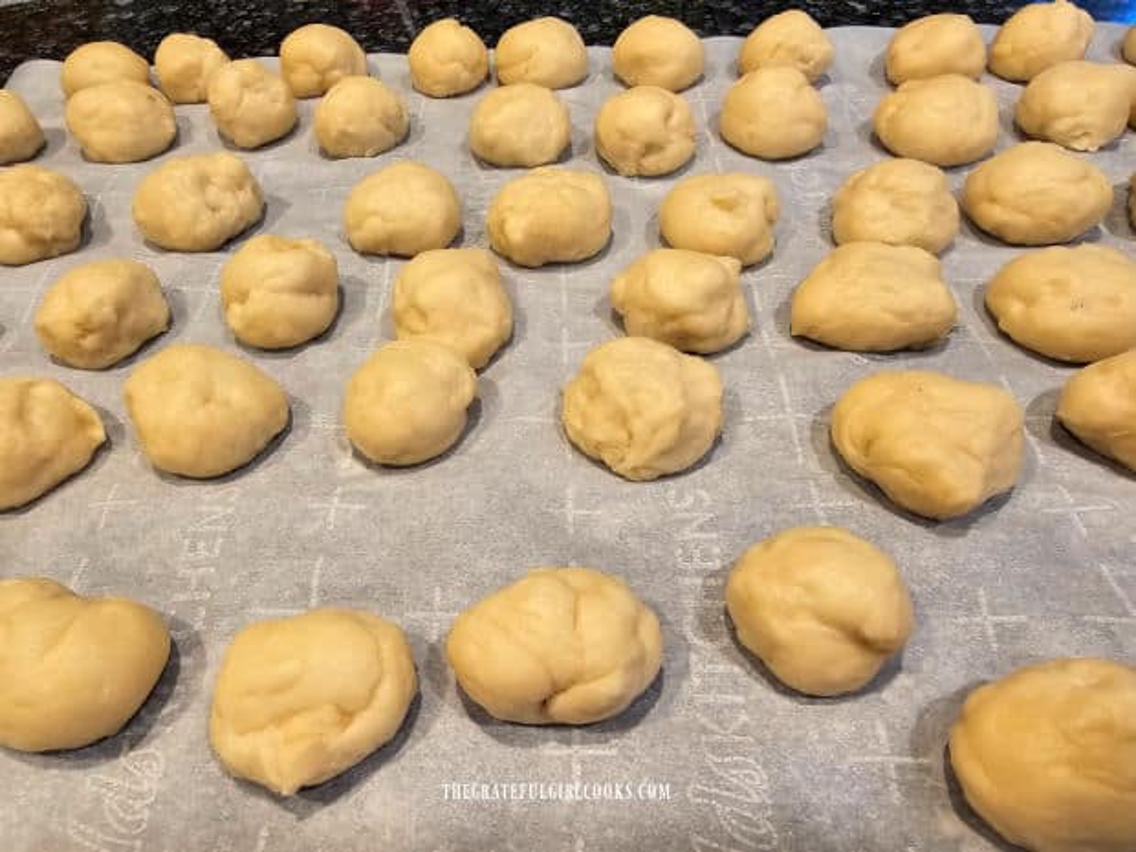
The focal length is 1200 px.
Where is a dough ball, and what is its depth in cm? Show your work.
Location: (556, 647)
Endpoints: (446, 656), (662, 638)
Size in pixels = √((662 − 446)² + (656 − 638)²) = 217 px
Real size ≈ 4.5 cm
Depth = focal length × real size ÷ size in pixels = 1200 × 4.5 ÷ 217 = 24.9 cm
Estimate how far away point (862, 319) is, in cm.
31.5
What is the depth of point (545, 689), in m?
0.246
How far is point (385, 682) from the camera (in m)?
0.248
